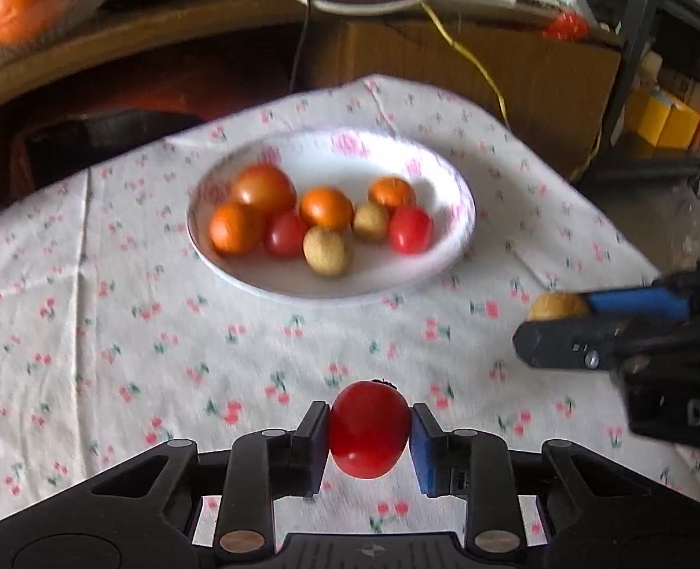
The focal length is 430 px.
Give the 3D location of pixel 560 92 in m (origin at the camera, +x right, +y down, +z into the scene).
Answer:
(0.284, -0.270, 0.506)

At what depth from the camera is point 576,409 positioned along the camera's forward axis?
201 millimetres

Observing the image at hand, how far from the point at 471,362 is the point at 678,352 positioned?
144mm

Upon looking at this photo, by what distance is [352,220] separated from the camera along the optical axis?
10.44 inches

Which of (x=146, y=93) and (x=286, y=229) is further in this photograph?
(x=146, y=93)

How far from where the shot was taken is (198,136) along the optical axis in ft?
1.207

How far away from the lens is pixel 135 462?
8.1cm

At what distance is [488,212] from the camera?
12.30 inches

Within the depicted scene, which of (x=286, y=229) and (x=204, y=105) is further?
(x=204, y=105)

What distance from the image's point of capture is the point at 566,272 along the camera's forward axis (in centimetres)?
27.2

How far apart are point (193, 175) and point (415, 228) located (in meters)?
0.199

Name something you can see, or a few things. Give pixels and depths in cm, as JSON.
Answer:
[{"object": "red cherry tomato", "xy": [369, 428], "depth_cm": 13.3}]

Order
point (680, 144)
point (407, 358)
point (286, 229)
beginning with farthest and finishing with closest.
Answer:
point (680, 144) > point (286, 229) > point (407, 358)

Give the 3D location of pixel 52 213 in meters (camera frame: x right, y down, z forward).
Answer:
(-0.257, -0.065, 0.307)

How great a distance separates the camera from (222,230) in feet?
0.757

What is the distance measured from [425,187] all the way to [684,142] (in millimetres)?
1006

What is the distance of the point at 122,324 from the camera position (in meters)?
0.232

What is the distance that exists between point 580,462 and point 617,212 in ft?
2.928
